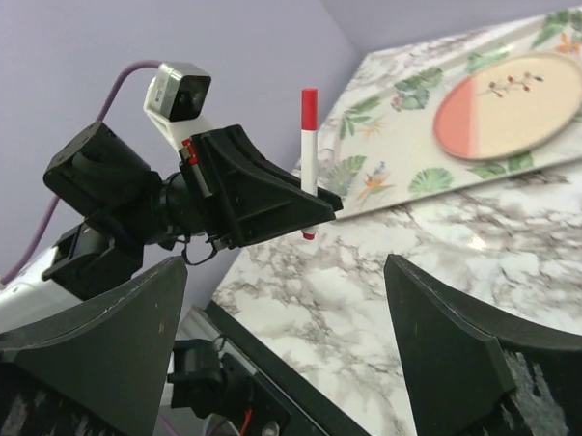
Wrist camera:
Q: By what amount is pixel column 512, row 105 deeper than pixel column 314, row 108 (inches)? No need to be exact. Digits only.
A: 10
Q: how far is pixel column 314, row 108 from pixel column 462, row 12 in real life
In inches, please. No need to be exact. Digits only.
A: 24
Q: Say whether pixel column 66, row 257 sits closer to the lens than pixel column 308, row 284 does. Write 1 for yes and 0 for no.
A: 1
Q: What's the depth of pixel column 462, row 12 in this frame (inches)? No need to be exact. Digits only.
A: 28
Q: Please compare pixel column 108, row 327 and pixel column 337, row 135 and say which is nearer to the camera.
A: pixel column 108, row 327
